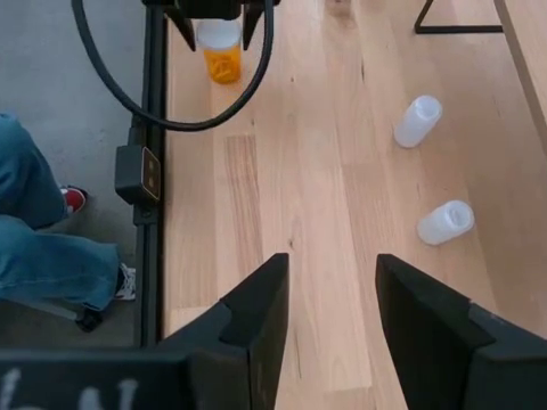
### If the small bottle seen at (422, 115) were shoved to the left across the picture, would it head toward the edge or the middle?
the middle

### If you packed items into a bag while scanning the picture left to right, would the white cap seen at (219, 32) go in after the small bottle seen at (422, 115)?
no

